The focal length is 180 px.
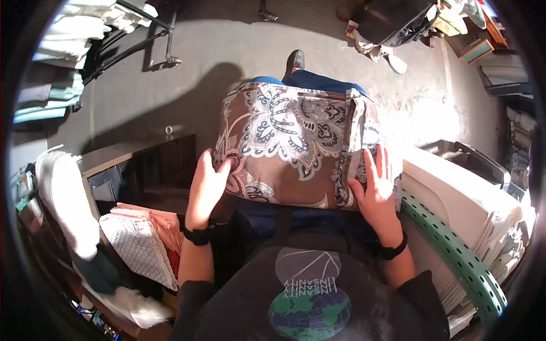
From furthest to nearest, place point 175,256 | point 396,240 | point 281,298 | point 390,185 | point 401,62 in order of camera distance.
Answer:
point 401,62 > point 175,256 > point 390,185 > point 396,240 > point 281,298

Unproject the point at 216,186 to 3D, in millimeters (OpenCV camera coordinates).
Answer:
(-124, 39, 350)

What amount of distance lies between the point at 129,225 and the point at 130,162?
0.971 ft

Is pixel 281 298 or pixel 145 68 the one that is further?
pixel 145 68

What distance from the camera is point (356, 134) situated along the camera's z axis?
0.332 meters

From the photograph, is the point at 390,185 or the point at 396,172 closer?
the point at 390,185

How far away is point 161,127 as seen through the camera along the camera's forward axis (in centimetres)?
109.5

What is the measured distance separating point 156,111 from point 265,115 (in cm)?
118.7

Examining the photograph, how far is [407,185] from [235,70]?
3.630 ft

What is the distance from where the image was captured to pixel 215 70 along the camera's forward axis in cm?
97.7

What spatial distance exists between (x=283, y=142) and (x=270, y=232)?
0.196 m

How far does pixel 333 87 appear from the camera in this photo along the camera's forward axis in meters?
0.477

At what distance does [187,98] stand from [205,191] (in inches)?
39.18

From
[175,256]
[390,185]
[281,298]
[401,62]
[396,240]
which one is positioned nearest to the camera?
[281,298]

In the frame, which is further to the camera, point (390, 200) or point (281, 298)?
point (390, 200)

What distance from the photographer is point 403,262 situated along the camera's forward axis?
258mm

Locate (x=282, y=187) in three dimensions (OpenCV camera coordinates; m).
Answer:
(0.013, 0.040, 0.355)

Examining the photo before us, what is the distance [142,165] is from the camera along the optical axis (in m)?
0.580

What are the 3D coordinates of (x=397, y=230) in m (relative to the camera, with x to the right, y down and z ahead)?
(0.247, 0.128, 0.276)

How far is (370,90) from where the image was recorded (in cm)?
99.4

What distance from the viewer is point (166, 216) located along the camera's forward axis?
381 mm

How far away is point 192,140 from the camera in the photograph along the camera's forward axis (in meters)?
1.057

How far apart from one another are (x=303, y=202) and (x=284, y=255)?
11.2 cm
